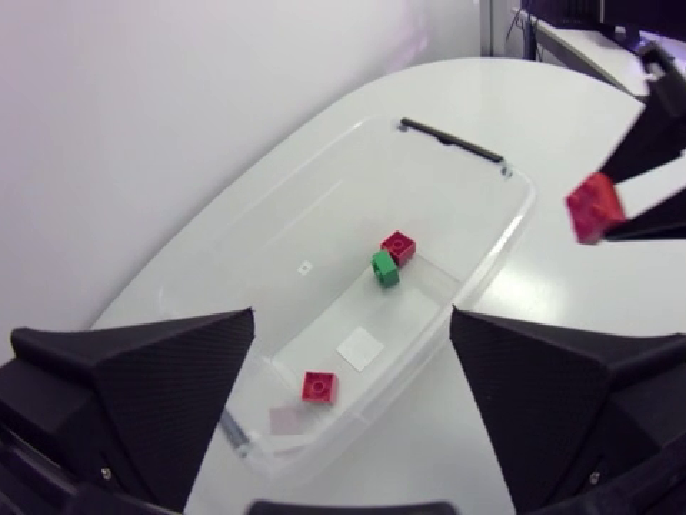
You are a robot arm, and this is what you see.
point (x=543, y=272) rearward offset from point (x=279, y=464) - 20.3cm.
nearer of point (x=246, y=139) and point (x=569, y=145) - Point (x=569, y=145).
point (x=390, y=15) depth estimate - 66.0cm.
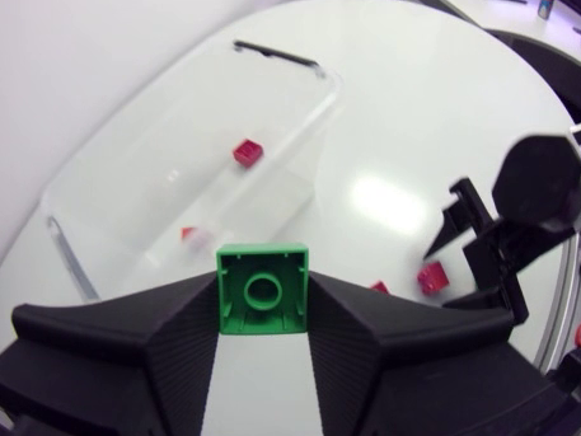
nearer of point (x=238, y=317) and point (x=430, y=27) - Point (x=238, y=317).
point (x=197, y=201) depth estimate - 39.9cm.
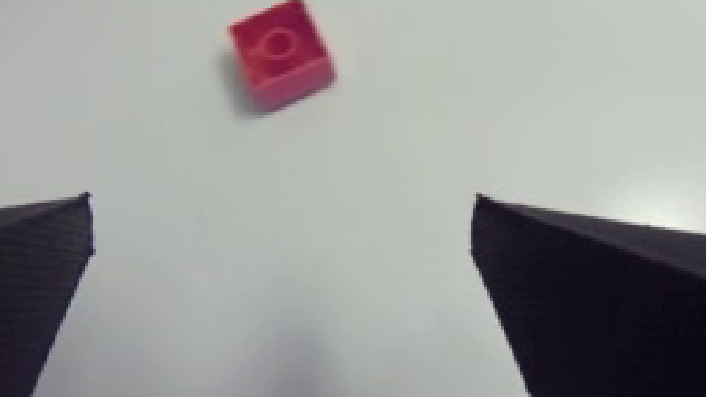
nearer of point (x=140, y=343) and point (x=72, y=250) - Point (x=72, y=250).
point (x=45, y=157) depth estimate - 24.8cm.
